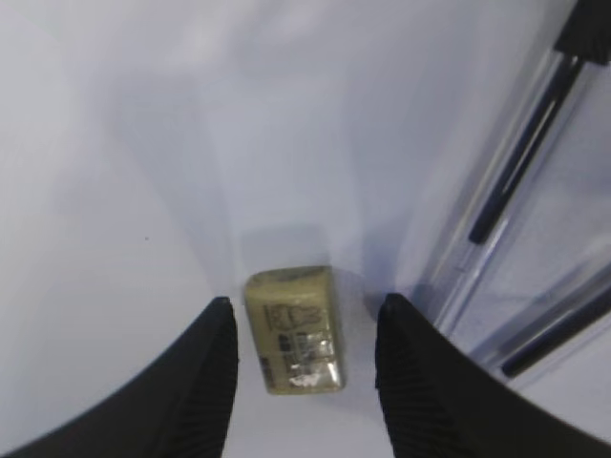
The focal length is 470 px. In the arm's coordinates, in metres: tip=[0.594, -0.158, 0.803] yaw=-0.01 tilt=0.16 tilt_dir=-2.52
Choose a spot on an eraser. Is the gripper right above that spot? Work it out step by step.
Eraser: pixel (294, 327)
Spot straight below the gripper: (303, 309)
Offset right in the picture ≈ -0.002 m
Offset up in the picture ≈ -0.003 m
Picture right, in the arm's axes = (cos(yaw), sin(yaw)) = (cos(-0.01), sin(-0.01)) = (1.000, -0.010)
Picture up, in the arm's axes = (-sin(yaw), cos(yaw)) = (0.010, 1.000)
Move = offset right * picture right + offset up * picture up = -0.002 * (1.000, -0.010) + (-0.003) * (0.010, 1.000) = (-0.002, -0.003) m
Goal = tip + move = (0.594, -0.158) + (-0.002, -0.003) = (0.592, -0.161) m
Distance to move = sqrt((-0.002)^2 + (-0.003)^2) = 0.004 m
Lined up (within 0.02 m)? 0.004 < 0.02, so yes
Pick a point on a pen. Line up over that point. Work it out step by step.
Pen: pixel (520, 182)
Spot straight below the gripper: (303, 309)
Offset right in the picture ≈ 0.050 m
Offset up in the picture ≈ 0.033 m
Picture right, in the arm's axes = (cos(yaw), sin(yaw)) = (cos(-0.01), sin(-0.01)) = (1.000, -0.010)
Picture up, in the arm's axes = (-sin(yaw), cos(yaw)) = (0.010, 1.000)
Move = offset right * picture right + offset up * picture up = 0.050 * (1.000, -0.010) + 0.033 * (0.010, 1.000) = (0.050, 0.033) m
Goal = tip + move = (0.594, -0.158) + (0.050, 0.033) = (0.644, -0.125) m
Distance to move = sqrt(0.050^2 + 0.033^2) = 0.060 m
Lined up already (within 0.02 m)? 0.060 >= 0.02, so no
